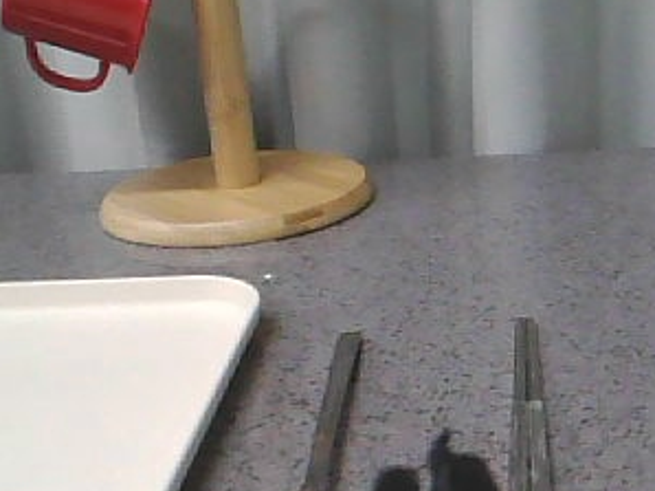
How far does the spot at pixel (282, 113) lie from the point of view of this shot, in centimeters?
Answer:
about 69.6 centimeters
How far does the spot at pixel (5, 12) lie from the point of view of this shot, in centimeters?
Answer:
about 54.3 centimeters
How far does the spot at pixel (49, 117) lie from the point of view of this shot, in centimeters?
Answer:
about 72.4 centimeters
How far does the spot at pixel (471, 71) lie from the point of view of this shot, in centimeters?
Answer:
about 66.5 centimeters
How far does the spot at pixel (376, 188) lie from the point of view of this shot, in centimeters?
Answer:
about 61.9 centimeters
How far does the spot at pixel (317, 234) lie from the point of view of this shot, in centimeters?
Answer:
about 55.4 centimeters
